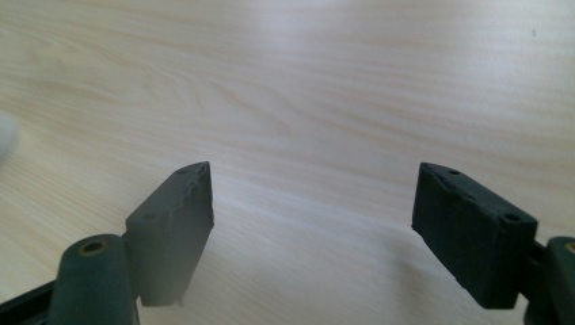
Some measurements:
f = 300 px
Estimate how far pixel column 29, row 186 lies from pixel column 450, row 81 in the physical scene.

25 centimeters

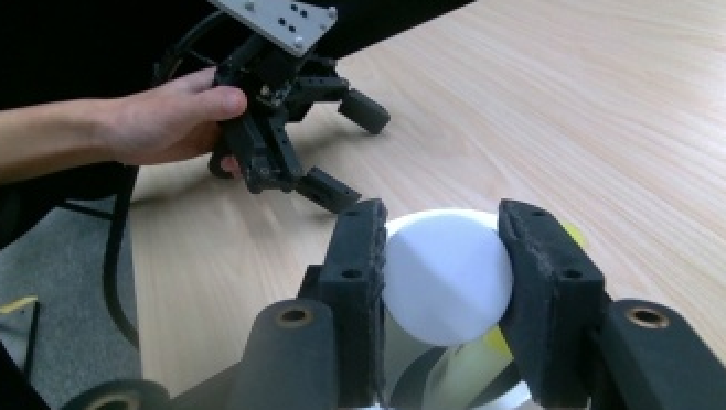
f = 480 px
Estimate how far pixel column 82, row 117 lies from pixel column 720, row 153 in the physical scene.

43 centimeters

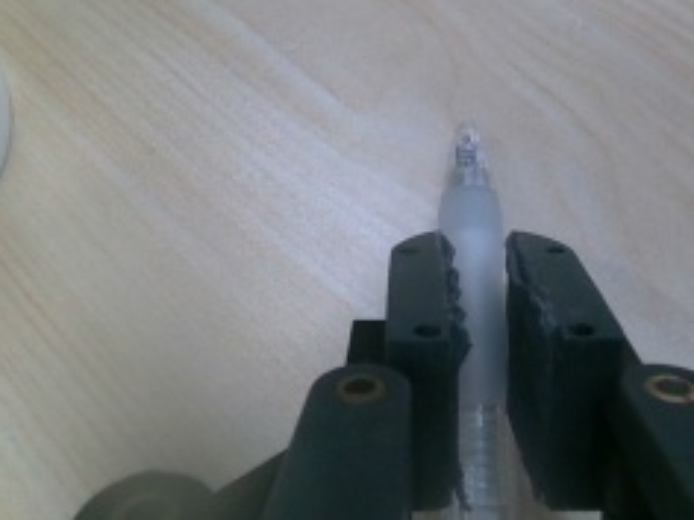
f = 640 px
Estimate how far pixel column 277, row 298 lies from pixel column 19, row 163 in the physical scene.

7 centimeters

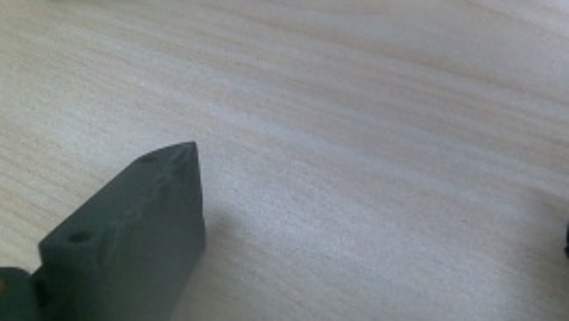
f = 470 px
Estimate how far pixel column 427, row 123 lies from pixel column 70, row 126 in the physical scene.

9 centimeters

